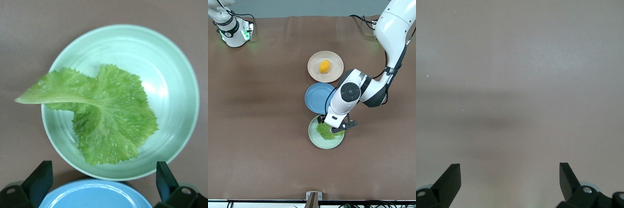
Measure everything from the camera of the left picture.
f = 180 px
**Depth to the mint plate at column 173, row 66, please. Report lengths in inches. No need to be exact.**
Estimated at 9 inches.

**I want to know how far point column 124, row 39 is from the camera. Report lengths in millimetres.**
About 214 millimetres from the camera.

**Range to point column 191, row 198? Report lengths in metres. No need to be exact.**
0.09 metres or so.

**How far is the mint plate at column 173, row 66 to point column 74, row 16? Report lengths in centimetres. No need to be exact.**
About 14 centimetres apart.

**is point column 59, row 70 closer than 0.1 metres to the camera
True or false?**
false

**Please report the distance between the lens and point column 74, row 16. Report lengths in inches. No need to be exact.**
I'd say 9 inches.

